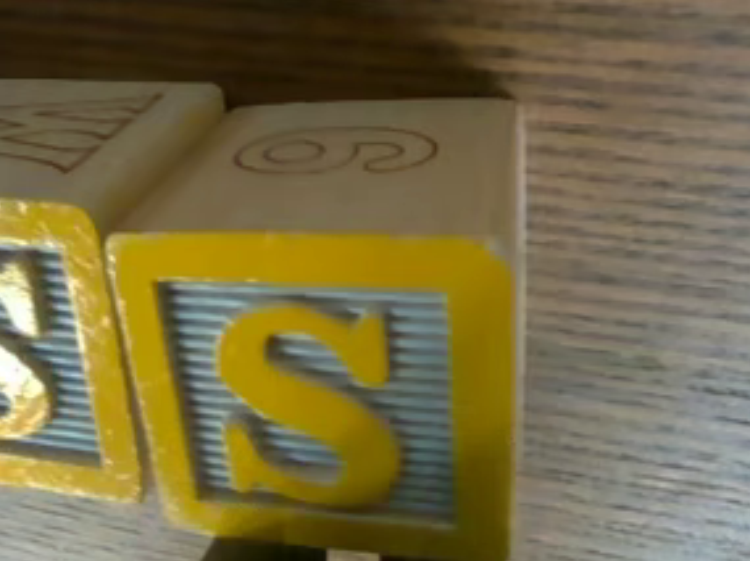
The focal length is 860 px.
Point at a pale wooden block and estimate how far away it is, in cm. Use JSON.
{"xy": [314, 259], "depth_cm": 6.1}
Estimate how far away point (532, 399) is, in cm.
9.8
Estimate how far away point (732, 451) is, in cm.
9.4
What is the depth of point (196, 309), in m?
0.066
